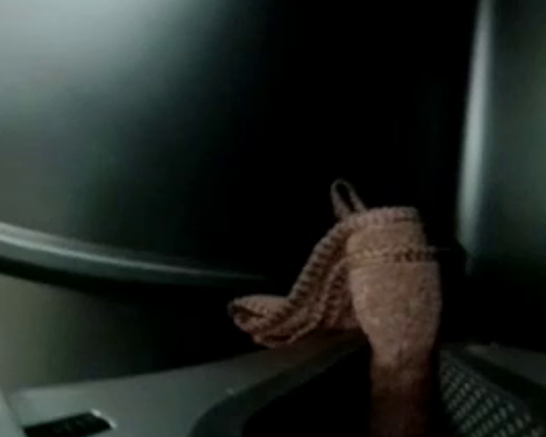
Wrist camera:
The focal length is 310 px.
How far away does the spot at x=536, y=67 sit from the point where this was shot (cm)? Return JSON. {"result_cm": 10.5}
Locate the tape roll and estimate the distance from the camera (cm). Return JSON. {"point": null, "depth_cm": null}
Camera-to-spot at x=478, y=5 range (cm)? Return JSON. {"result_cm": 13.1}
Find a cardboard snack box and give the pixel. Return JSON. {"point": null}
